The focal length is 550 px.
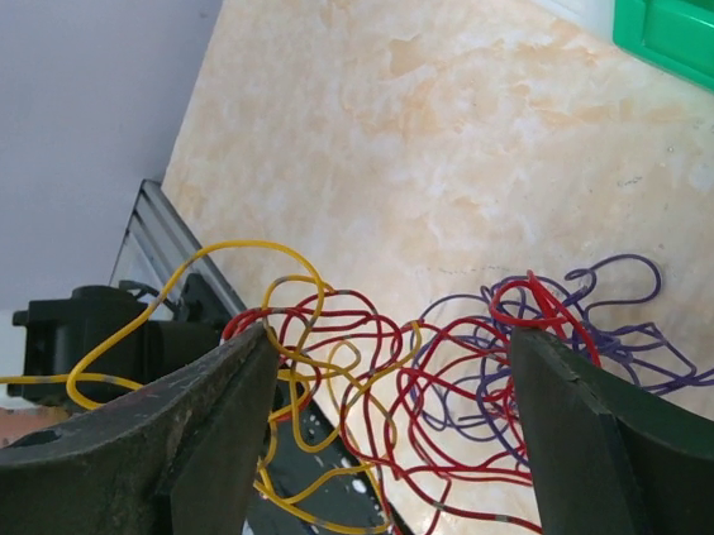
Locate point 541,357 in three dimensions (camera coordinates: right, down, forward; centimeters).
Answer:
(4.1, 2.0, 11.8)

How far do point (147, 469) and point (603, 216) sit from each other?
9.08 inches

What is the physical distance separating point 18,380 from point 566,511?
378 mm

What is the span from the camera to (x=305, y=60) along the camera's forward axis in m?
0.463

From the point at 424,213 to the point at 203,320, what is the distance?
0.264 metres

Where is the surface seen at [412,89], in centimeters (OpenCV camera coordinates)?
(3.7, -11.9, 36.0)

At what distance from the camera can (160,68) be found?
0.650 metres

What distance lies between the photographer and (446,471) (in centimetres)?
30.3

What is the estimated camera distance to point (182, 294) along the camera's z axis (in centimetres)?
56.7

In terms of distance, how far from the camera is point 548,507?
0.370 ft

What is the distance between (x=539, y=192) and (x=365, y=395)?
0.174m

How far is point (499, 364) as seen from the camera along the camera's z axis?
0.934 ft

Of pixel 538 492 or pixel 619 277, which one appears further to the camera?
pixel 619 277

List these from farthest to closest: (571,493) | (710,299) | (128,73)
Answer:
(128,73) > (710,299) > (571,493)

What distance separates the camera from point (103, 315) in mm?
411

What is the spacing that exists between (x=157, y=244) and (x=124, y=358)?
0.857 ft

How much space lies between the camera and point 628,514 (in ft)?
0.238

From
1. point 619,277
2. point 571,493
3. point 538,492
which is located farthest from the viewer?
point 619,277

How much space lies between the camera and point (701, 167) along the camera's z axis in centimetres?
21.7

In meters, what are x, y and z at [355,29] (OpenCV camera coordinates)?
(-0.001, -0.181, 0.414)

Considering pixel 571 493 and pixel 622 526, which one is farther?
pixel 571 493

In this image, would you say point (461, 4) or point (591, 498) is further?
point (461, 4)

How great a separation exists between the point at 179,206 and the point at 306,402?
0.316 meters
